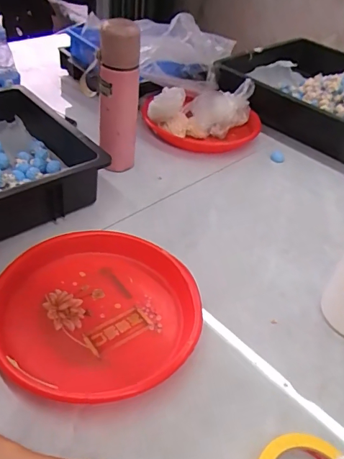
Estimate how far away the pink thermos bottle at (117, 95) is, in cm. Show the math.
Edges: (120, 18), (116, 172)
True size ≈ 26.2 cm
Size in pixels = √((120 − 116)² + (172 − 18)²) = 154 px
Focal length ≈ 420 px
Depth = focal length × true size ÷ size in pixels = 420 × 26.2 ÷ 154 = 71.5 cm
